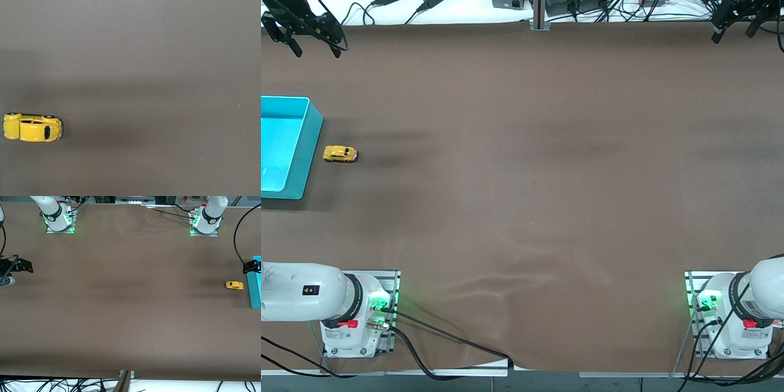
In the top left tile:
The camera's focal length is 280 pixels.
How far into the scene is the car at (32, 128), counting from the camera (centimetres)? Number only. 47.4
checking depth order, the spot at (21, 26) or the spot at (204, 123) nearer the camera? spot at (21, 26)
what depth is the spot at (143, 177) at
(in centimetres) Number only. 55.0
